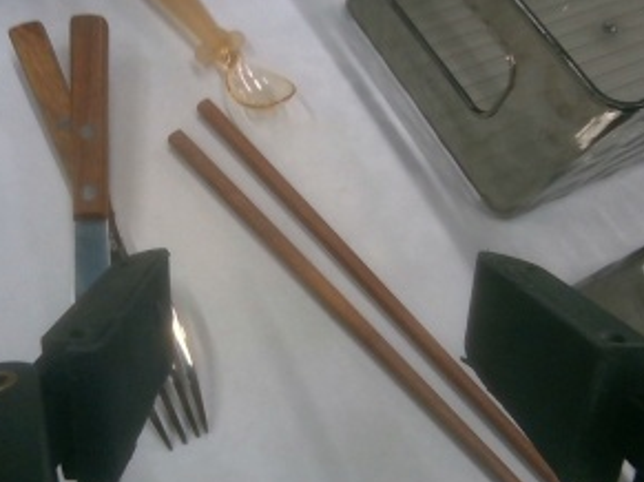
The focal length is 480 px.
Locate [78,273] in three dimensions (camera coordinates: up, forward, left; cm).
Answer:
(-1.2, 17.3, 9.2)

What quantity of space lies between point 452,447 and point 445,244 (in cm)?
8.2

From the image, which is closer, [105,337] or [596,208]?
[105,337]

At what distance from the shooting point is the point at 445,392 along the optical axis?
18.6cm

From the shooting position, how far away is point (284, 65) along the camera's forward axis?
0.802 feet

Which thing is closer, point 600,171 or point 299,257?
point 299,257

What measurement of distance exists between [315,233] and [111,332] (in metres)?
0.143

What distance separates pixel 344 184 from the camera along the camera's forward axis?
219mm

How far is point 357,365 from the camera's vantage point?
185 millimetres

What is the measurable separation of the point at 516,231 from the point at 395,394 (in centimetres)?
9.3

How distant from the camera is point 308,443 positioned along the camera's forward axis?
17.1cm

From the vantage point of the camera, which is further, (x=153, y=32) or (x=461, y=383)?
(x=153, y=32)

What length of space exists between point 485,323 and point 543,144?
109 millimetres

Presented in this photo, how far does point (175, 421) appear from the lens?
161mm

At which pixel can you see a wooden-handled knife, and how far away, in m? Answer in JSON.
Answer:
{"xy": [87, 105], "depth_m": 0.192}

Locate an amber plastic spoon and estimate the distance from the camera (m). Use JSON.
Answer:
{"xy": [235, 65], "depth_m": 0.240}

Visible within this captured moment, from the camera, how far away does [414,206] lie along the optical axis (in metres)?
0.219

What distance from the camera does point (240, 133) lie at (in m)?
0.219

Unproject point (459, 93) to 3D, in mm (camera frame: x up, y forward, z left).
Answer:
(62, 209, -57)
